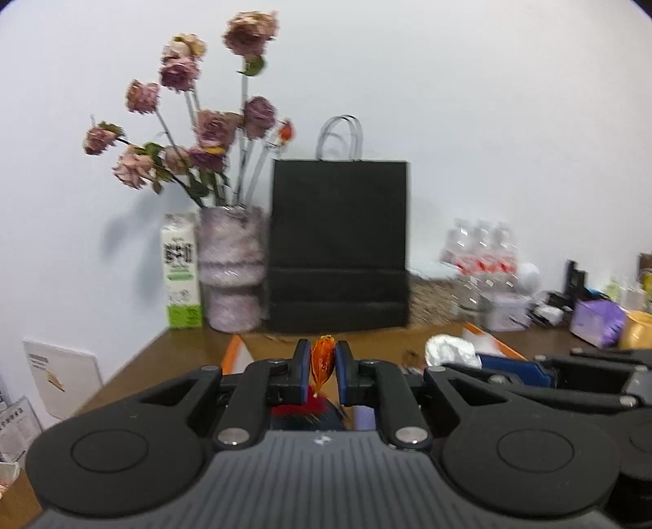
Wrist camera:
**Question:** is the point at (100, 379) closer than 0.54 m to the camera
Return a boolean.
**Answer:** false

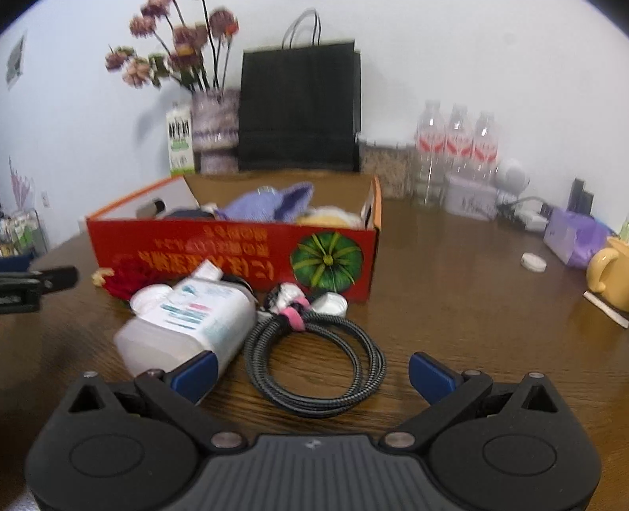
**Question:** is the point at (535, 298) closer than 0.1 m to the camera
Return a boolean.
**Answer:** false

